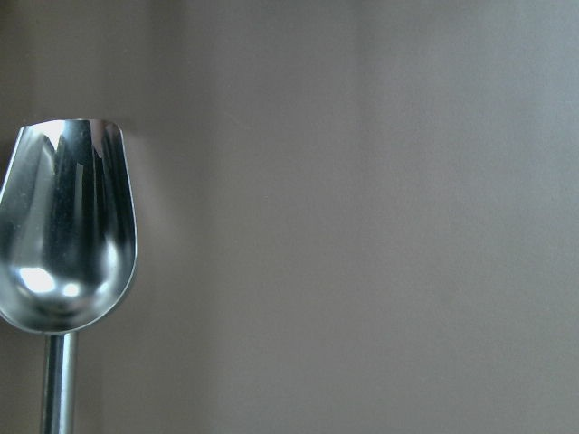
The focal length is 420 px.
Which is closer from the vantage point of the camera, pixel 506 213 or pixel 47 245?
pixel 47 245

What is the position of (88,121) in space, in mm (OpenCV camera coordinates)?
(-144, -67, 298)

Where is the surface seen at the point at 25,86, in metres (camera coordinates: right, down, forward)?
(-0.194, -0.095, 0.305)

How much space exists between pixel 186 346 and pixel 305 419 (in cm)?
10.5

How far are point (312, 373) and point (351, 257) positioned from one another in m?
0.09

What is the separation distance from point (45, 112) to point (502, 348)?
38.7 cm

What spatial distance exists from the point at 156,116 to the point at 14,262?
137mm

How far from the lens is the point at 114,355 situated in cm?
31.0

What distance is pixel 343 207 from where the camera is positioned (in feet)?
1.04

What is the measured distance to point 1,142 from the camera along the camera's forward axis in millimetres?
304

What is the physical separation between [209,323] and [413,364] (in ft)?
0.52

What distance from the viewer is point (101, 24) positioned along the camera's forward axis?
30.6 cm

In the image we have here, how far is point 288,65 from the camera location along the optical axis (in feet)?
1.03

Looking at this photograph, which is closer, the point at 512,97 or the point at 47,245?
the point at 47,245

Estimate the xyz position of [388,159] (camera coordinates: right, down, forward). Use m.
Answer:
(0.074, -0.043, 0.317)

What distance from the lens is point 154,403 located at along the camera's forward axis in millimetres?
312

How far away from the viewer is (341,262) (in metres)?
0.32

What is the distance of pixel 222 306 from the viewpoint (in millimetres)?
313

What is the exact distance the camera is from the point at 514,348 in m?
0.32

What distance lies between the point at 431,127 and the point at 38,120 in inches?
11.50
